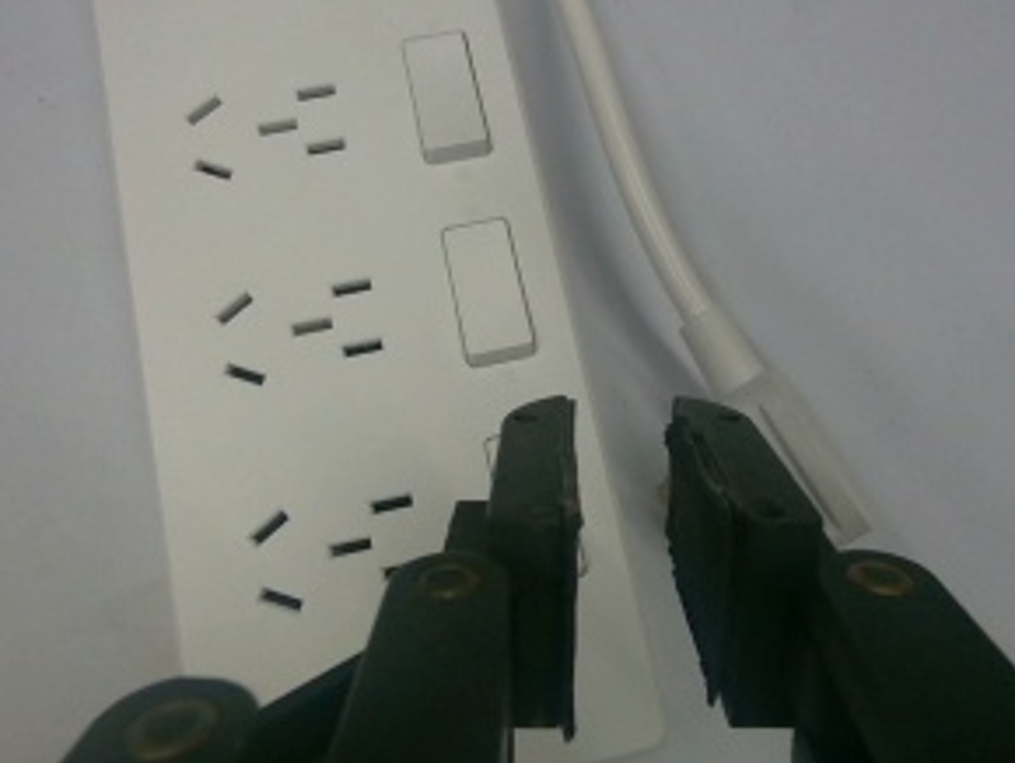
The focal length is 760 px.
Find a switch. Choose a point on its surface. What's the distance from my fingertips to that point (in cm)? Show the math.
Where the fingertips would meet: pixel (615, 459), depth ≈ 11.2 cm
Switch: pixel (439, 68), depth ≈ 15.9 cm
Ahead = object depth - fingertip depth = 15.9 - 11.2 = 4.7 cm
Right of the fingertips ≈ -3.3 cm
Down from the fingertips ≈ -7.9 cm
Total distance = √(ahead² + right² + down²) = √(4.7² + (-3.3)² + (-7.9)²) = 9.8 cm
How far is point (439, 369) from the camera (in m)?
0.15
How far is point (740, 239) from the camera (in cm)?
18.2
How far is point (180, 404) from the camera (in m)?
0.15
